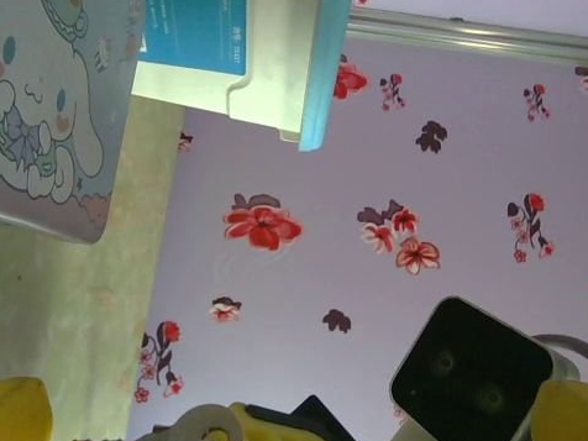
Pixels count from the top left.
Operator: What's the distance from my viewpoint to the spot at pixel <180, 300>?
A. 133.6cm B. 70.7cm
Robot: B
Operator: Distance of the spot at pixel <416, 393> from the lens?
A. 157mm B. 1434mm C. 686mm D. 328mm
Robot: A
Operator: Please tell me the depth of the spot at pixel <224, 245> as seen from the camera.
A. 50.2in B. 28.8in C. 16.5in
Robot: B
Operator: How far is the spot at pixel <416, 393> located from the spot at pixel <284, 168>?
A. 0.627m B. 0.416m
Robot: A
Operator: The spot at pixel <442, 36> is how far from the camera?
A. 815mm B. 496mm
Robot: A
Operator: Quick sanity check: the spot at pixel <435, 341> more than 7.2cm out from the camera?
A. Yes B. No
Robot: A
